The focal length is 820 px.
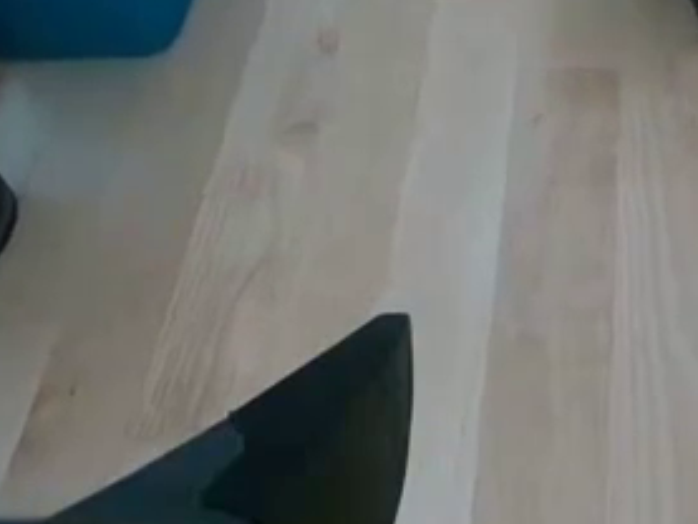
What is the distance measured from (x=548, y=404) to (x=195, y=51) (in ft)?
0.87

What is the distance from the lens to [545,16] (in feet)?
1.27

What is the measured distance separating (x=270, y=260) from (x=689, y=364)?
0.18 metres

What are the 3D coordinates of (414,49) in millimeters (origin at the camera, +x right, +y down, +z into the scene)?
(33, -105, 401)

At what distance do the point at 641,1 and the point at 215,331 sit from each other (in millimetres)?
250

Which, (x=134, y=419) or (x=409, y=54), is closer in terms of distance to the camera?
(x=134, y=419)

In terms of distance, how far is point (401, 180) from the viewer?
14.45 inches

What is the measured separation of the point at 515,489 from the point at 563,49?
0.675ft

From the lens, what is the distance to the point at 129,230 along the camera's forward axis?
398 millimetres

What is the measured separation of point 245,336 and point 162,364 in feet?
0.12

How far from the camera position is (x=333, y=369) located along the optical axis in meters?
0.09

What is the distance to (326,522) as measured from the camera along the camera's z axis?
0.251 feet

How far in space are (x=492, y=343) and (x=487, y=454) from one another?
0.142 feet

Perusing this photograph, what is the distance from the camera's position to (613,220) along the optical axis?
326 mm

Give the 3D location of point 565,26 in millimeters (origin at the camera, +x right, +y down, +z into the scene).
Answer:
(105, -115, 380)

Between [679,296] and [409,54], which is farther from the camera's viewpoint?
[409,54]

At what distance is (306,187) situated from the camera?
380mm

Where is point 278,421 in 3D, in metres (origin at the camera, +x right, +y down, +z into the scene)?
(-0.006, 0.015, 0.079)

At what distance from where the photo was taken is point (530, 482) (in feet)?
0.95

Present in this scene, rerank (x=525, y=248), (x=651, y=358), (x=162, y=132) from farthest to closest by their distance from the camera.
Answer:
(x=162, y=132) > (x=525, y=248) > (x=651, y=358)

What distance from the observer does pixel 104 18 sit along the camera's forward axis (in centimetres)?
42.4

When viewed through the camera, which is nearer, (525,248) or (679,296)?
(679,296)

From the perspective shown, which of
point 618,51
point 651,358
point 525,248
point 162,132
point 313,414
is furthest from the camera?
point 162,132
